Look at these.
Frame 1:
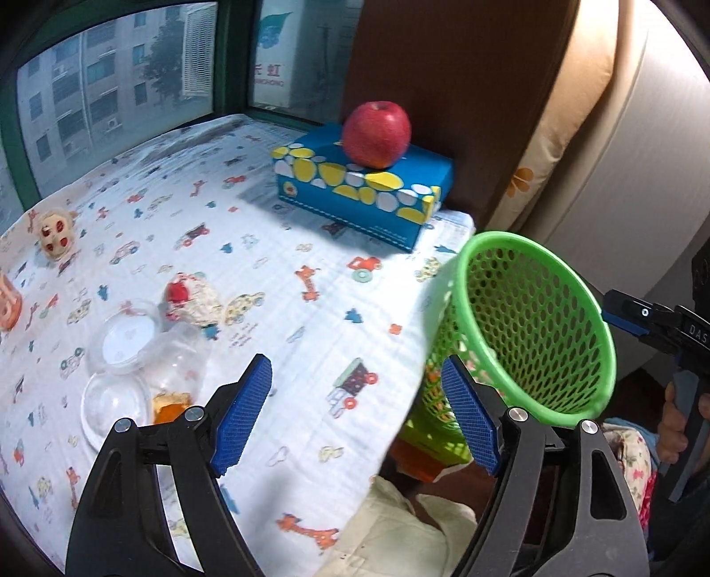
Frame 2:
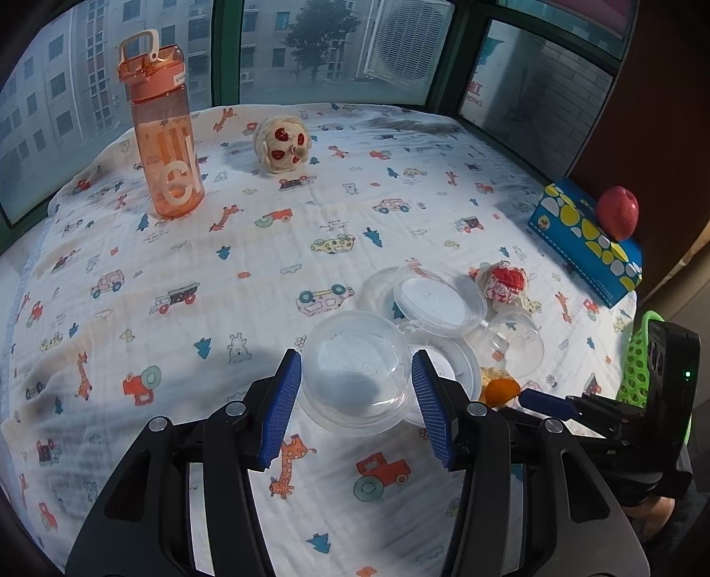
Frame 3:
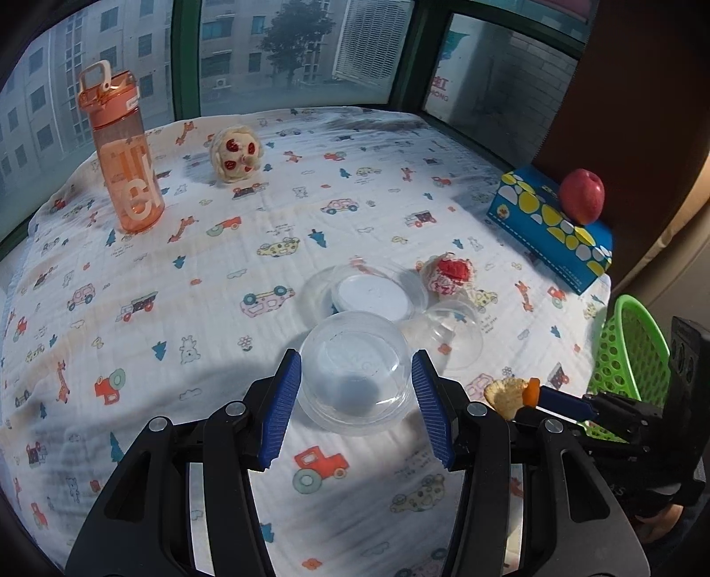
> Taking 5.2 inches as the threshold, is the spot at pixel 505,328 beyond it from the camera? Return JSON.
{"result": true}
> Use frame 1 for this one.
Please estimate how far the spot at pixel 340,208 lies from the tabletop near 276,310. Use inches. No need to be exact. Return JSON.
{"result_in": 6}
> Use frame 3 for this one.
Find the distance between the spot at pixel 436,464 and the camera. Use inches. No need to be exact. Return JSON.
{"result_in": 7}
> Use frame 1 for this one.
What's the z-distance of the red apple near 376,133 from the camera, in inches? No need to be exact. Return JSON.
{"result_in": 11}
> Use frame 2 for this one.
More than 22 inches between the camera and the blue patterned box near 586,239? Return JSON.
{"result": false}
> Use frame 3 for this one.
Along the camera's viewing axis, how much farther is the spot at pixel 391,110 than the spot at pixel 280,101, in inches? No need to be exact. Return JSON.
{"result_in": 8}
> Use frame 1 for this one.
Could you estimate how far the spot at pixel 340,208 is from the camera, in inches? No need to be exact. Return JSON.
{"result_in": 14}
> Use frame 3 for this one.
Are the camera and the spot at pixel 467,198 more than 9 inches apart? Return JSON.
{"result": true}
